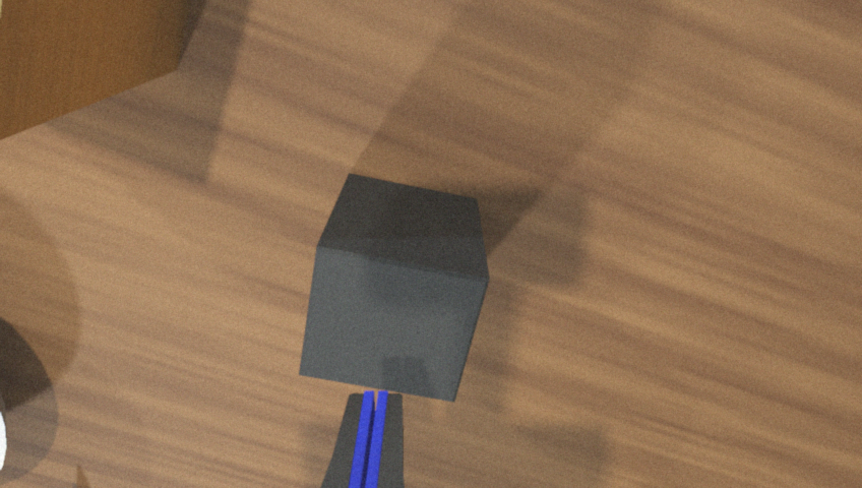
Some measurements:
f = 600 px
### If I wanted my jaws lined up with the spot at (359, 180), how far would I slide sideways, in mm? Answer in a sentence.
I need to move sideways to line up with the spot at (359, 180), and the move is 11mm left.

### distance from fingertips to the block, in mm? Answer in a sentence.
Measured at the fingertips, my distance to the block is 30mm.

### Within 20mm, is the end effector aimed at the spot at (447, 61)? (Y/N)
N

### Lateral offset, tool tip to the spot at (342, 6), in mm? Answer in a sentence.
To line the gripper up with the spot at (342, 6), it needs to move 14mm left.

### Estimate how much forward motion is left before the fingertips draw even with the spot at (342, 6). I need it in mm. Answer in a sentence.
Projected onto the approach axis, the distance from the fingertips to the spot at (342, 6) comes to 79mm.

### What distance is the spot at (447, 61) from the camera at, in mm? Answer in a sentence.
Relative to the camera, the spot at (447, 61) sits at a depth of 153mm.

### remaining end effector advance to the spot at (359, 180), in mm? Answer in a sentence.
Along the tool axis, the spot at (359, 180) sits beyond the tool tip by 73mm.

